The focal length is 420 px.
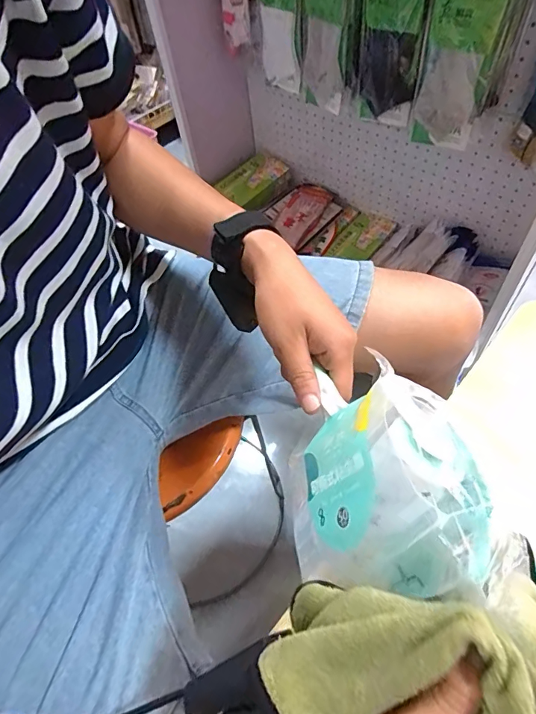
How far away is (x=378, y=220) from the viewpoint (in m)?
1.08

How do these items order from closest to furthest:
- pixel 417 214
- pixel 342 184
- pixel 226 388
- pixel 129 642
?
pixel 129 642
pixel 226 388
pixel 417 214
pixel 342 184

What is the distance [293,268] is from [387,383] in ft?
0.41

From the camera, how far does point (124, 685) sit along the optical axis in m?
0.33

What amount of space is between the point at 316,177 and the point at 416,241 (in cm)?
36.3

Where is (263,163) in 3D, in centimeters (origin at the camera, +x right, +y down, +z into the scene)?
(-1.2, -56.6, 119.7)

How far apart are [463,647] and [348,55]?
2.902 feet

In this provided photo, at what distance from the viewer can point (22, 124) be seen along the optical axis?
0.799 ft

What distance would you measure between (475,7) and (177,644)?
83.6 cm

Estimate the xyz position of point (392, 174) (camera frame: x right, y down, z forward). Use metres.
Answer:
(0.303, -0.444, 0.979)

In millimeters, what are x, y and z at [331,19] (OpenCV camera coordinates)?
(116, -612, 716)

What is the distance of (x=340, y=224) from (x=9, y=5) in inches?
37.71

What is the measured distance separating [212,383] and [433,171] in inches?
29.47

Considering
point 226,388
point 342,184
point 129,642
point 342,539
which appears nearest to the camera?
point 342,539

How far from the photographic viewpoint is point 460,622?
18.0 centimetres

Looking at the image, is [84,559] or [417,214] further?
[417,214]

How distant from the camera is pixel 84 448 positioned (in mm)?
411

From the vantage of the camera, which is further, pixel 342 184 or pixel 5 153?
pixel 342 184

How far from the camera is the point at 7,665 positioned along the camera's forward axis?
327mm

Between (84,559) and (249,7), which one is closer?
(84,559)

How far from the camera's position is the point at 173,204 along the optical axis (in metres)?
0.38

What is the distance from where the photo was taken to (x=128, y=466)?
1.402ft

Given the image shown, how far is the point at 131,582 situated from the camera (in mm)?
375
